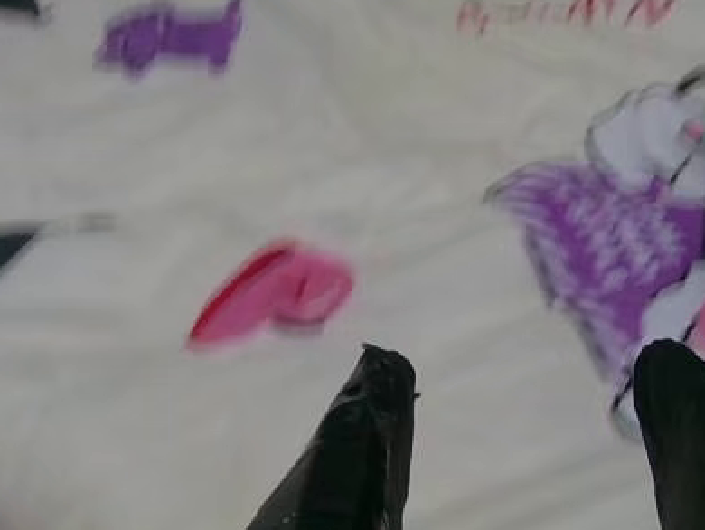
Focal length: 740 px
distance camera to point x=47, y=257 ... 36.4 cm
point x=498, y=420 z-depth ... 27.0 cm
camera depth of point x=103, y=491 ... 27.2 cm
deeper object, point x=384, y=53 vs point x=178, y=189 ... point x=384, y=53
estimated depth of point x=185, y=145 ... 40.3 cm
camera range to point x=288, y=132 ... 39.0 cm
